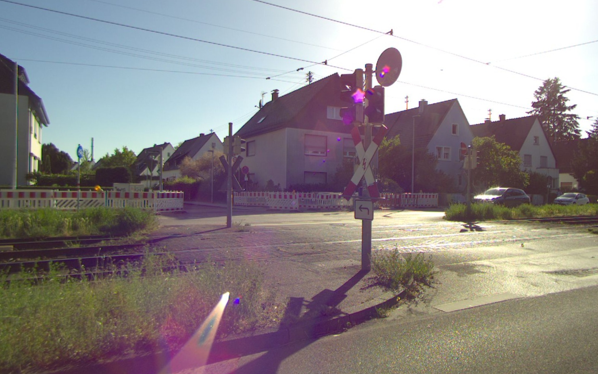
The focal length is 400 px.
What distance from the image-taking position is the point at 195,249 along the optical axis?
26.3 feet

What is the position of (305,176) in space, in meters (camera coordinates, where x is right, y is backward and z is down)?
(0.56, -34.75, -0.92)

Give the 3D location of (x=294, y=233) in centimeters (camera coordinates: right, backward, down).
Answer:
(-13, -1060, 118)

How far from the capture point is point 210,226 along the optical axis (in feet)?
40.0

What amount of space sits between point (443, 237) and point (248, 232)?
5295 mm

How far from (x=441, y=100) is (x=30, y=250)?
43180 mm

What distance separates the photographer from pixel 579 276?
249 inches

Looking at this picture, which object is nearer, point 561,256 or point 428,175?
point 561,256

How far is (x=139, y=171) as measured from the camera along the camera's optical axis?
74.8 m

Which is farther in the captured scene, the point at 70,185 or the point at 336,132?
the point at 336,132

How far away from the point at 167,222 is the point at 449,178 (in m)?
30.3

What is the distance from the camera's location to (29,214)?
1107 cm

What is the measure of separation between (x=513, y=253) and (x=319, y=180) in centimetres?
2448

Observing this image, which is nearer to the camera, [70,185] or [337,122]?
[70,185]

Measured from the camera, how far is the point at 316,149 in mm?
41331

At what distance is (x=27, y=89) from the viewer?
2473cm

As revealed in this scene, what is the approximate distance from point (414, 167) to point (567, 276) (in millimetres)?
37314

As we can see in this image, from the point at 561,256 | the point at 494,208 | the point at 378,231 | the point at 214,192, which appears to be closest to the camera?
the point at 561,256

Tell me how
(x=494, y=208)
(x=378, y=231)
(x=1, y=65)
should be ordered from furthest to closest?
(x=1, y=65) → (x=494, y=208) → (x=378, y=231)

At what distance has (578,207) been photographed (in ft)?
78.9

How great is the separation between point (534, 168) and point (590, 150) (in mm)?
8120

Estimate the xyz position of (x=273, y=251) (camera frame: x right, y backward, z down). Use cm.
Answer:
(-51, -795, 123)

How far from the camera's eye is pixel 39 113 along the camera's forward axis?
100 feet
